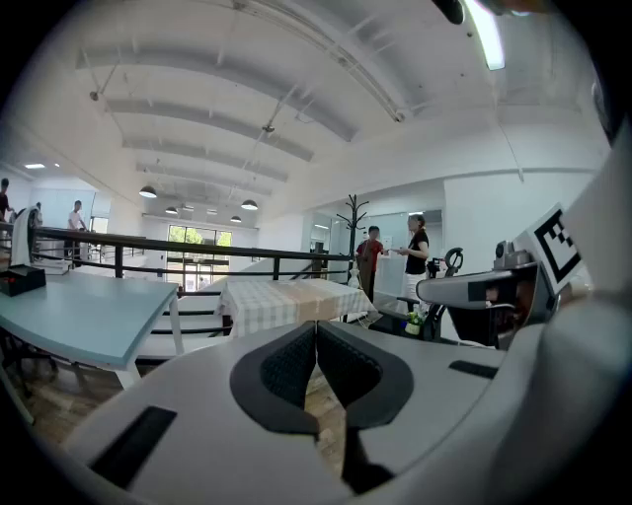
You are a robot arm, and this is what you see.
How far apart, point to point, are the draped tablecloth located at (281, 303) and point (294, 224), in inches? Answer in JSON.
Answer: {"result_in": 160.3}
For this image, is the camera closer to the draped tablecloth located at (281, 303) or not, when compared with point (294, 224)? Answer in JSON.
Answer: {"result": true}
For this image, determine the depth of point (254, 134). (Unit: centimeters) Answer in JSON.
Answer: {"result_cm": 283.2}
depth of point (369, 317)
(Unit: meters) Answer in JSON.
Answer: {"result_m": 2.415}
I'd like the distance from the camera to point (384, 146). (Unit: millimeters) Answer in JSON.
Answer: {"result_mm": 2221}
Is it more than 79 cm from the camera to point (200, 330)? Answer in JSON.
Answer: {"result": true}
